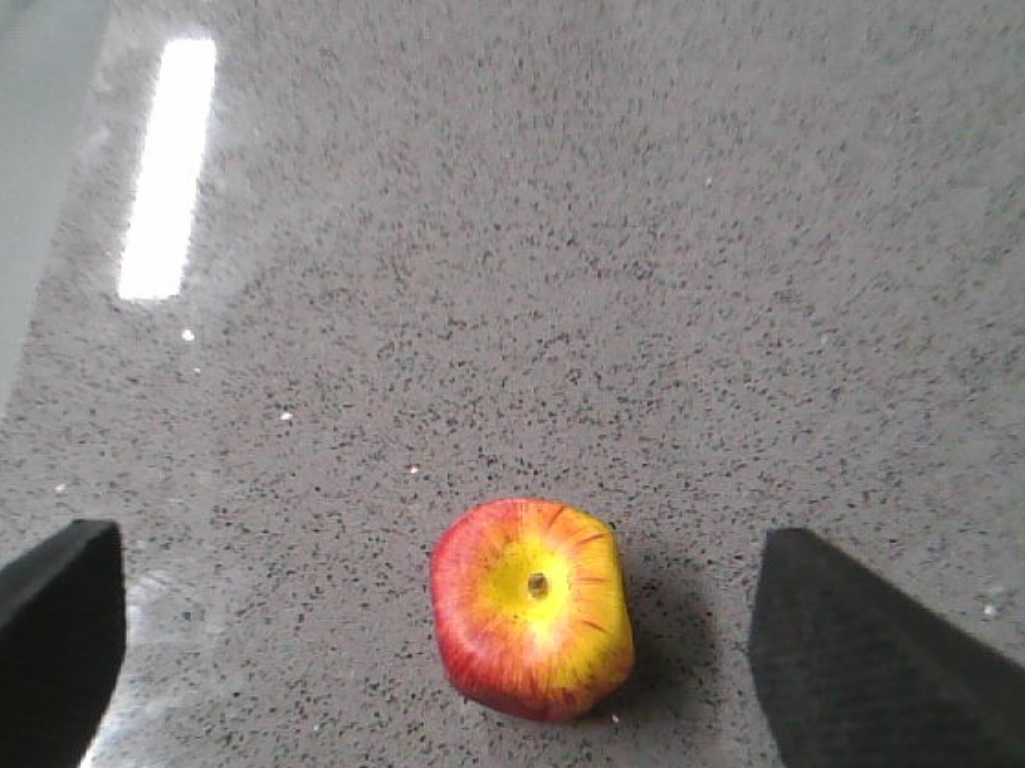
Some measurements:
narrower than 30 millimeters, the apple at pixel (532, 609)? Format: JSON Answer: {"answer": false}
What is the depth value of the apple at pixel (532, 609) in millimeters? Format: JSON Answer: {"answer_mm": 285}
